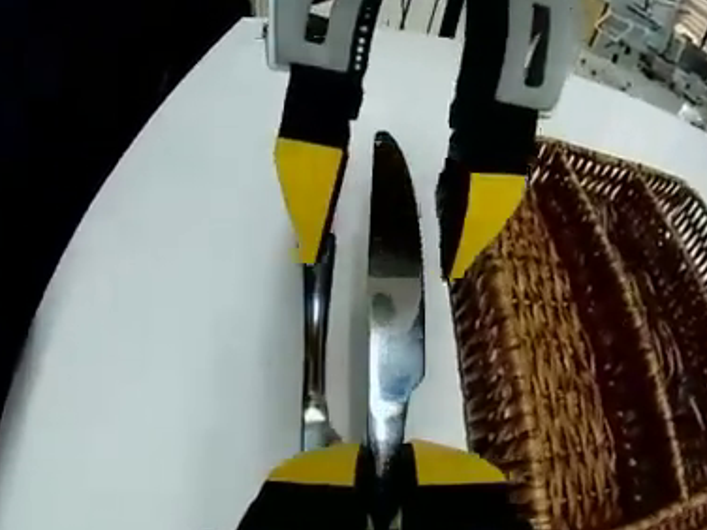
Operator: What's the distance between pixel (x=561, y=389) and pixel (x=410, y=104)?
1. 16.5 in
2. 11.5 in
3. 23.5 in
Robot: 2.
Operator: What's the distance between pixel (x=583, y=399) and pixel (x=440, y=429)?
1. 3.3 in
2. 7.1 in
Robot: 1.
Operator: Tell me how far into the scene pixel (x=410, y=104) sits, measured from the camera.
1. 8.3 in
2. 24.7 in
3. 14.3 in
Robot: 3.
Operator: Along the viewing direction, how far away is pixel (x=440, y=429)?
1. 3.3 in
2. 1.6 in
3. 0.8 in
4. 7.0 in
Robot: 4.
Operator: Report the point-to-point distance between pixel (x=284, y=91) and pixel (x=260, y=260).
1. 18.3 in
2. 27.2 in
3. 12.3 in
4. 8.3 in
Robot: 4.
